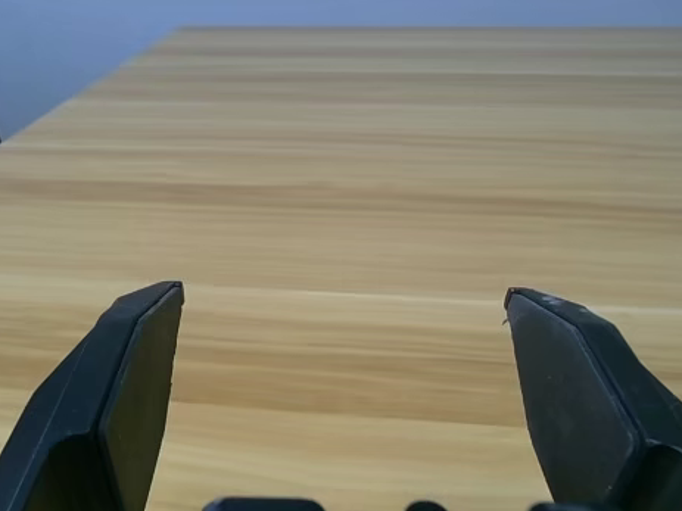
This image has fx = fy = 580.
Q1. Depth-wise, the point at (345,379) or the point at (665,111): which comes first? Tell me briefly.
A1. That would be the point at (345,379).

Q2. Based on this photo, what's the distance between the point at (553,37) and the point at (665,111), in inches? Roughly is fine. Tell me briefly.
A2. I'd say 14 inches.

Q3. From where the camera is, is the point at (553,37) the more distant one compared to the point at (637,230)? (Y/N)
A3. Y

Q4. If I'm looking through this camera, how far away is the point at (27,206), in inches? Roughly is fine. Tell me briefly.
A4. That's 16 inches.

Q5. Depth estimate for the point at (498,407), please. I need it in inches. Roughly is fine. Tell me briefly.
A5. Depth: 9 inches.

